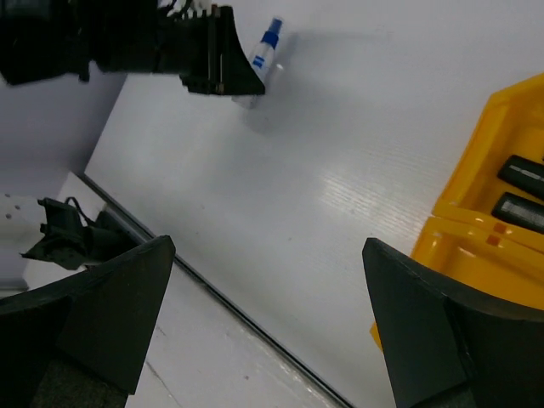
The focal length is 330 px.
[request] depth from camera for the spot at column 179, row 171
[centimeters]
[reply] The camera is separated from the spot at column 179, row 171 by 54 cm.
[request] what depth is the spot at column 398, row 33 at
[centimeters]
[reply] The distance from the camera to the spot at column 398, row 33 is 38 cm.
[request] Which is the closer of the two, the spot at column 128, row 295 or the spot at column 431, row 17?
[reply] Looking at the spot at column 128, row 295 and the spot at column 431, row 17, what sits nearer the lens is the spot at column 128, row 295.
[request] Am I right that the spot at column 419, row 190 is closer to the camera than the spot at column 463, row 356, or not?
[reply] no
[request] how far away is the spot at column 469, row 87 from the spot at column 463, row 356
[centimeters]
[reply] The real-world distance between the spot at column 463, row 356 and the spot at column 469, row 87 is approximately 33 cm.
